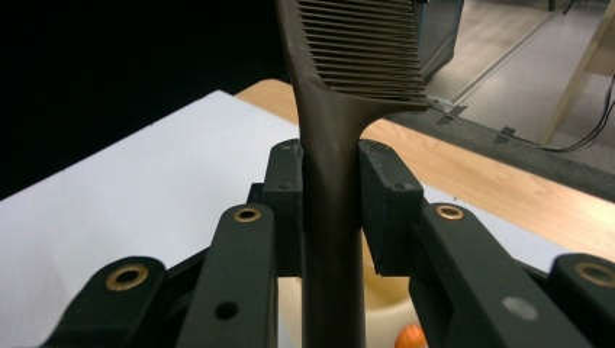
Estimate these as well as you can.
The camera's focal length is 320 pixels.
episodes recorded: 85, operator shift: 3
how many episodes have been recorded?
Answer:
85 episodes
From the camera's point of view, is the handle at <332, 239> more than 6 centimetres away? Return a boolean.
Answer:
True
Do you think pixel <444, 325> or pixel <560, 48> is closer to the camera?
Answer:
Pixel <444, 325>
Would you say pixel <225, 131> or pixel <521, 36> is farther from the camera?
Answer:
Pixel <521, 36>
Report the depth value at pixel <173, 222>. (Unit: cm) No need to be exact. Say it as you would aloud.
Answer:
Thirty-three centimetres
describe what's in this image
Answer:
A black two-fingered gripper holds a dark comb upright over a white-topped table, with a pale container and something orange partly visible behind it.
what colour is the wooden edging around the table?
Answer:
light brown
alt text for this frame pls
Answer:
Gripper holding a dark comb
